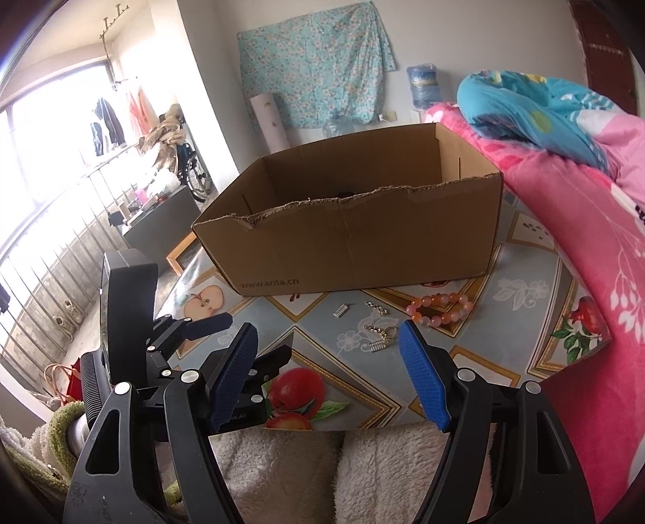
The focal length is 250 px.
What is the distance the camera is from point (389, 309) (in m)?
0.23

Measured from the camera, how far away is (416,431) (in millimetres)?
139

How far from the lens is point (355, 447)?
0.14m

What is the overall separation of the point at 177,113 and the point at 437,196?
2.55 m

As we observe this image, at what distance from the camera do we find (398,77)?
1.59 metres

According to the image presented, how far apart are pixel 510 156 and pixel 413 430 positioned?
473mm

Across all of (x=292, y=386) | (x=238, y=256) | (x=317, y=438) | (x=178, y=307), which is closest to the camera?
(x=317, y=438)

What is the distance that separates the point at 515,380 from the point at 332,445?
0.489 ft

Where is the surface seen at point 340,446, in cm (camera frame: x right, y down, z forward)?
(0.7, 13.6, 14.9)

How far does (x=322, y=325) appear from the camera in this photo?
0.23 metres

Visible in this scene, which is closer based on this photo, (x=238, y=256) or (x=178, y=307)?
(x=238, y=256)

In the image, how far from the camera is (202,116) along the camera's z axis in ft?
4.73

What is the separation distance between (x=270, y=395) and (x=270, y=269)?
0.12 meters

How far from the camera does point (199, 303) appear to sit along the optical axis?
0.31 meters

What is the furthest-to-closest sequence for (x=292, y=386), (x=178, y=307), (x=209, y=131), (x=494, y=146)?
(x=209, y=131)
(x=494, y=146)
(x=178, y=307)
(x=292, y=386)

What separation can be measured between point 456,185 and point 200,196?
2321 millimetres

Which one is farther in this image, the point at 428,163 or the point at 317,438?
the point at 428,163

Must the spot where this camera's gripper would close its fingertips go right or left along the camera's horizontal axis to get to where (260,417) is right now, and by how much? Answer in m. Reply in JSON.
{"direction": "left", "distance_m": 0.042}

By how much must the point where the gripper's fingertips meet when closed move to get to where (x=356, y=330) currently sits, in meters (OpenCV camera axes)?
(0.023, 0.024, 0.091)

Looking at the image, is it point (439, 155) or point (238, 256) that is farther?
point (439, 155)

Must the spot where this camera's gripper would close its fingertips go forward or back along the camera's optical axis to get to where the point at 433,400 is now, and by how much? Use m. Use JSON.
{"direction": "back", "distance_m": 0.060}

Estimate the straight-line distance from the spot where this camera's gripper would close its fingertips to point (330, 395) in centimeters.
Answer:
8.4

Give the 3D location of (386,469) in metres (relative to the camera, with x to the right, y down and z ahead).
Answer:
(0.038, 0.141, 0.123)

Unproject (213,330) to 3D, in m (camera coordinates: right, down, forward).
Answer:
(-0.117, 0.066, 0.221)

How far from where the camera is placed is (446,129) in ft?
0.85

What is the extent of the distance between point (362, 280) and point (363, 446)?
0.15 m

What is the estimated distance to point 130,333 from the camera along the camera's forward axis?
0.09m
